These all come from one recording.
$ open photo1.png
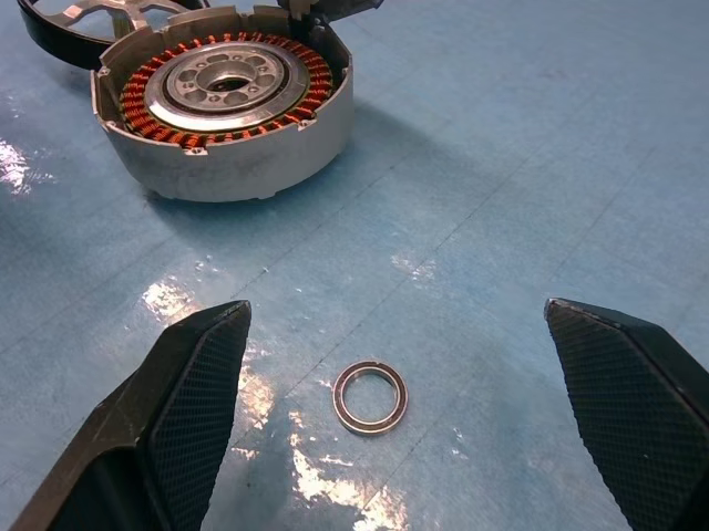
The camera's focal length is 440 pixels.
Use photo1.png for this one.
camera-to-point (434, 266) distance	15.1 cm
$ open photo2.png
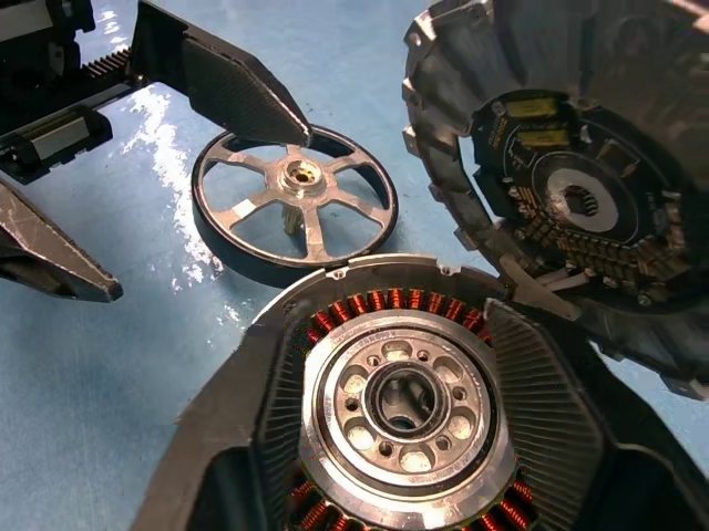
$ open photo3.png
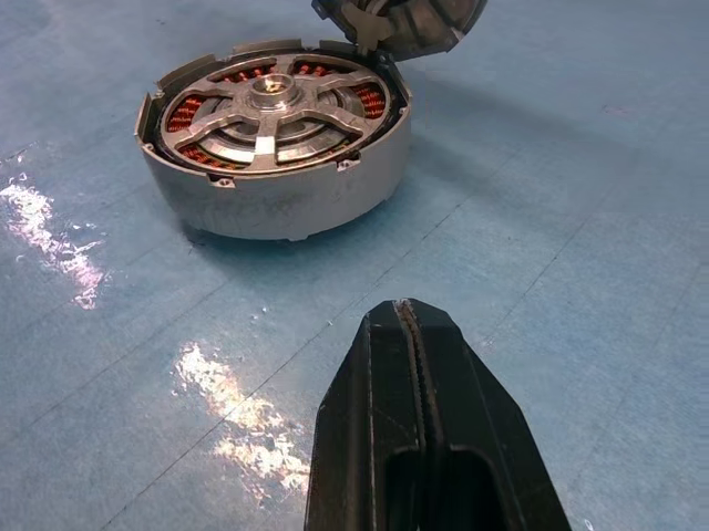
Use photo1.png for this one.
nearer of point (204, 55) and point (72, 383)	point (72, 383)
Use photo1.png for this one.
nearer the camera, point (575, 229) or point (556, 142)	point (575, 229)
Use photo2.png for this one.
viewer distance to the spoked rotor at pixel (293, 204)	17.4 cm
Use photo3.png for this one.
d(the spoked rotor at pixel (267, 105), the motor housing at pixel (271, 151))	2.5 cm
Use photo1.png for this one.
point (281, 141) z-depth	14.1 cm
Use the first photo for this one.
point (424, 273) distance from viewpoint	14.9 cm
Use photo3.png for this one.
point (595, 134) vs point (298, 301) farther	point (595, 134)
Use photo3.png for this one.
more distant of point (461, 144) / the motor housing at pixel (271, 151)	point (461, 144)
